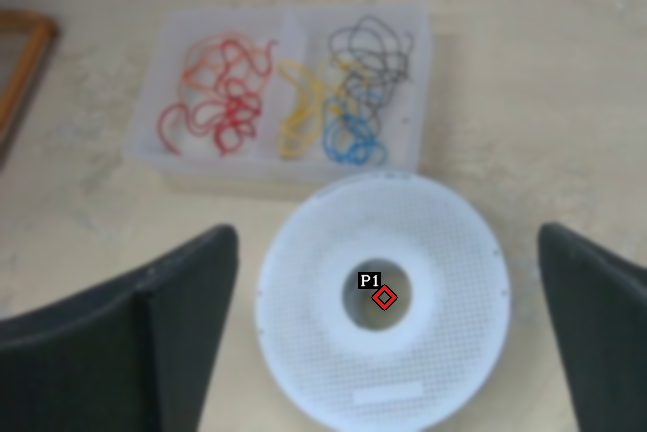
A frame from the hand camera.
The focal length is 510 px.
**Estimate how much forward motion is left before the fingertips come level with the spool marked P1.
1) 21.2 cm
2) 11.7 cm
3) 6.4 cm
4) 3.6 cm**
2

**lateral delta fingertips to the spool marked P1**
Left 0.5 cm.

